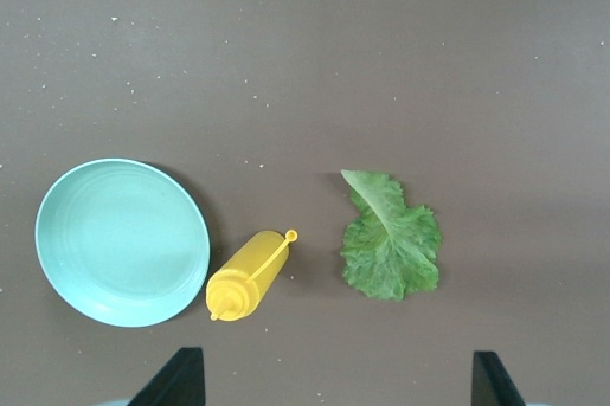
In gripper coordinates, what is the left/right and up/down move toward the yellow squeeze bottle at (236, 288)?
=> left 4 inches and down 2 inches
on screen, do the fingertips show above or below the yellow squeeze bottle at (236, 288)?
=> below
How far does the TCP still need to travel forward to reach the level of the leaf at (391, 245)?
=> approx. 14 inches
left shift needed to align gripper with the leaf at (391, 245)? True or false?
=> false
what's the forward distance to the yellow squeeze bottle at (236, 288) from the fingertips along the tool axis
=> approx. 9 inches
